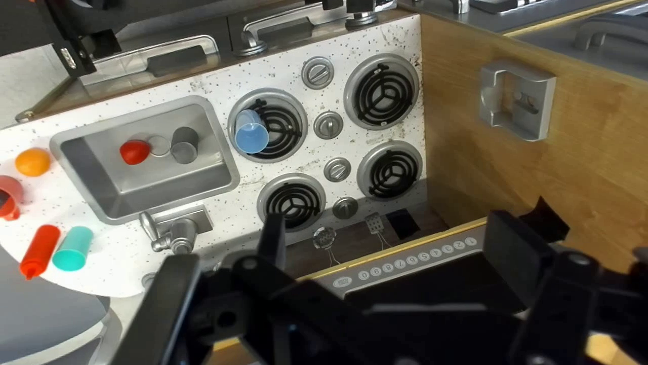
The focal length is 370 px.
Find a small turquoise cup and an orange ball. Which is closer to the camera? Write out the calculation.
Small turquoise cup: at (68, 259), depth: about 59.0 cm
Orange ball: at (32, 160), depth: about 53.3 cm
Comparison: 53.3 < 59.0
Answer: orange ball
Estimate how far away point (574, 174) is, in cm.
37.2
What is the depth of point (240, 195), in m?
0.682
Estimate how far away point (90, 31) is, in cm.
36.6
